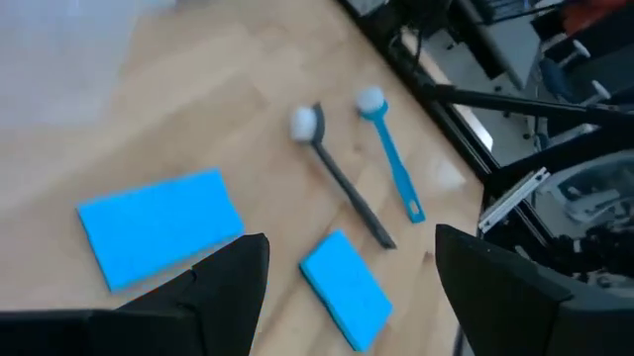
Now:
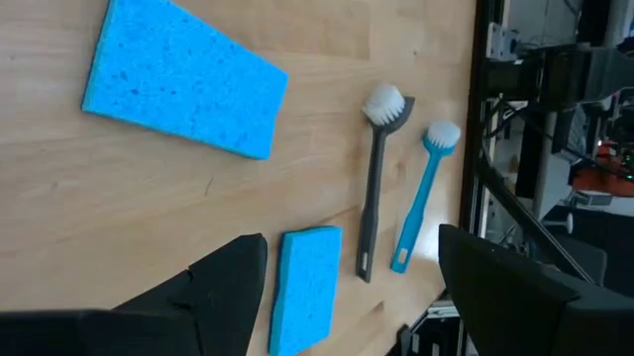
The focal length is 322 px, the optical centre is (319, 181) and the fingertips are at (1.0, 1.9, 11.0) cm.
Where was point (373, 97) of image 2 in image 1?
[292, 124]
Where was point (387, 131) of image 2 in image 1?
[319, 139]
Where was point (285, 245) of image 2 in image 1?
[307, 273]
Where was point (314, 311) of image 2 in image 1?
[365, 299]
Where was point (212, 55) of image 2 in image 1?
[159, 199]
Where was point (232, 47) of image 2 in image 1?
[167, 184]
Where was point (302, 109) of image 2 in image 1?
[247, 175]
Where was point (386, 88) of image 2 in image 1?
[295, 112]
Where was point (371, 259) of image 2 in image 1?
[385, 231]
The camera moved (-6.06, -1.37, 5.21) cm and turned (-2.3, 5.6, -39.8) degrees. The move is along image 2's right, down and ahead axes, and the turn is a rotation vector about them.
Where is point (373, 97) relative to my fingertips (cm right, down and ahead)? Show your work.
Same point in image 1: (292, 124)
Lens distortion: small
With the camera's turn undone = (292, 124) rotated by (2.3, -5.6, 39.8) degrees = (310, 96)
Shift in x = 310 - 373 = -63 px
Pixels from centre = 310 - 319 = -9 px
Depth = (focal length * move right - pixels from centre * move ahead) / shift = (322 * (-6.06) - (-9) * 5.21) / (-63) = (-1951.32 - (-46.89)) / (-63) = -1904.43 / (-63) = 30.2 cm
Right of the camera = (x - centre x) * depth / focal length = (373 - 319) * 30.2 / 322 = 5.1 cm
Down from the camera = (y - centre y) * depth / focal length = (97 - 181) * 30.2 / 322 = -7.9 cm
From the fingertips = (right, down, depth) - fingertips = (5.1, -7.9, 30.2) - (1.0, 1.9, 11.0) = (4.1, -9.8, 19.2) cm
Between the fingers? no
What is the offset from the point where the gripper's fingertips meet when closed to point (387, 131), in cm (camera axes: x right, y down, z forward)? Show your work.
Same point in image 1: (319, 139)
Lens distortion: small
With the camera's turn undone = (319, 139) rotated by (2.3, -5.6, 39.8) degrees = (321, 126)
Shift in x = 321 - 387 = -66 px
Pixels from centre = 321 - 319 = 2 px
Depth = (focal length * move right - pixels from centre * move ahead) / shift = (322 * (-6.06) - 2 * 5.21) / (-66) = (-1951.32 - 10.42) / (-66) = -1961.74 / (-66) = 29.7 cm
Right of the camera = (x - centre x) * depth / focal length = (387 - 319) * 29.7 / 322 = 6.3 cm
Down from the camera = (y - centre y) * depth / focal length = (131 - 181) * 29.7 / 322 = -4.6 cm
From the fingertips = (right, down, depth) - fingertips = (6.3, -4.6, 29.7) - (1.0, 1.9, 11.0) = (5.3, -6.5, 18.7) cm
Between the fingers? no
